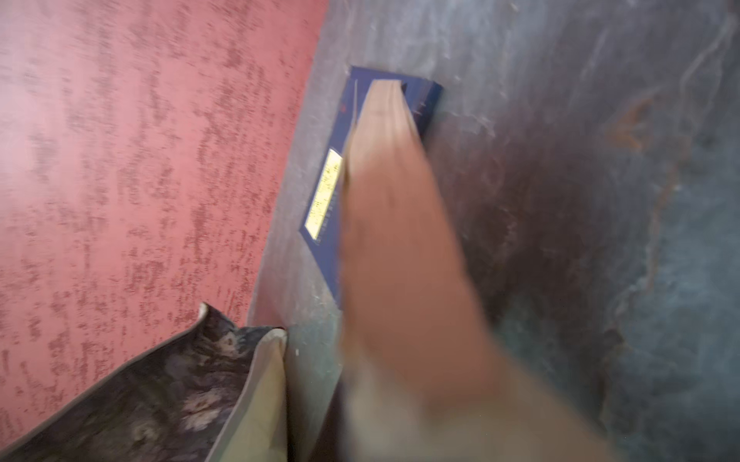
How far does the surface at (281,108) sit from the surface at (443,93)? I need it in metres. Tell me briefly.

Estimated: 0.373 metres.

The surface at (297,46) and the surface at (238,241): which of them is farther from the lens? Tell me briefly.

The surface at (238,241), I'd say.

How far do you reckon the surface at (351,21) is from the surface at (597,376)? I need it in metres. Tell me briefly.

Roughly 0.376 metres in a straight line.

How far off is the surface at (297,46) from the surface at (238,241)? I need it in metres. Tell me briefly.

I'd say 0.365 metres.

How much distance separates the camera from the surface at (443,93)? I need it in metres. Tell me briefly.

Looks like 0.173 metres.

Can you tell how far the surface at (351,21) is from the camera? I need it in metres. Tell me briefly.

Roughly 0.317 metres.

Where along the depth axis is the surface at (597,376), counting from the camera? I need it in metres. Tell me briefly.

The depth is 0.091 metres.

